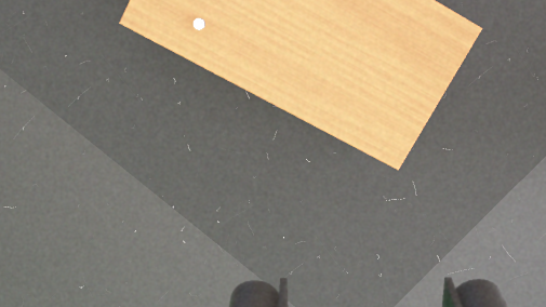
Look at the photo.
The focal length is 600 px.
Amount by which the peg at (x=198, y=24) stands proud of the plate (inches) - 0.3 inches
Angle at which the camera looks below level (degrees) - 76°
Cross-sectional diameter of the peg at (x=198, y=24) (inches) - 0.2 inches
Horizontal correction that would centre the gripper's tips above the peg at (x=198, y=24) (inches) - 2.5 inches
